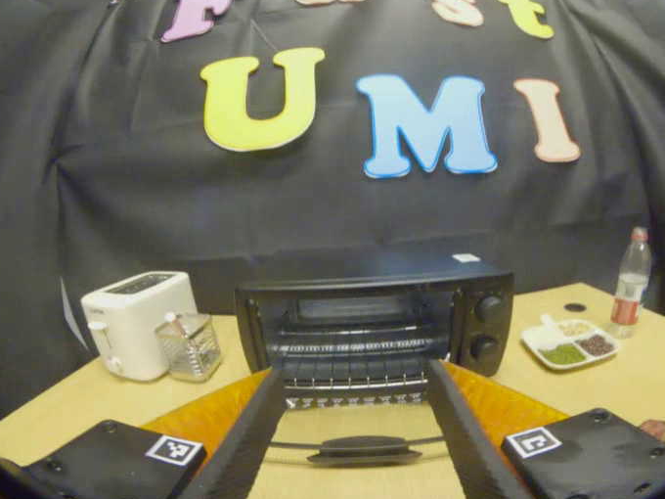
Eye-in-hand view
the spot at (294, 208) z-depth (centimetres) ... 77.6
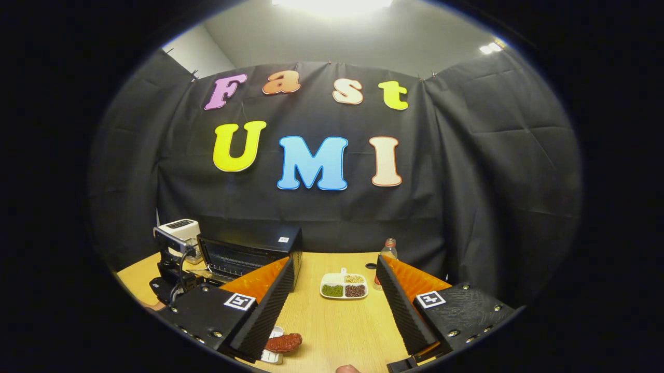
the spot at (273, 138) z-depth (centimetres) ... 77.3
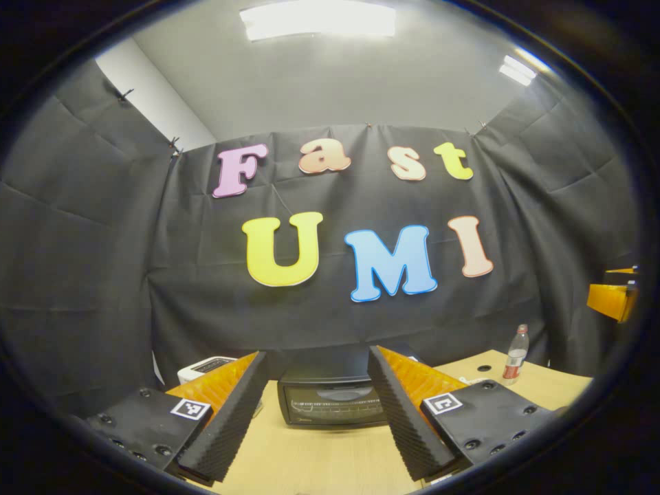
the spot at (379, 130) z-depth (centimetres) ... 110.7
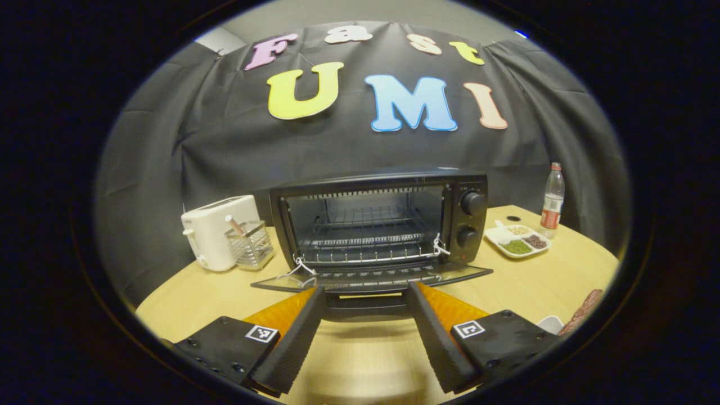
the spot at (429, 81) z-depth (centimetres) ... 58.4
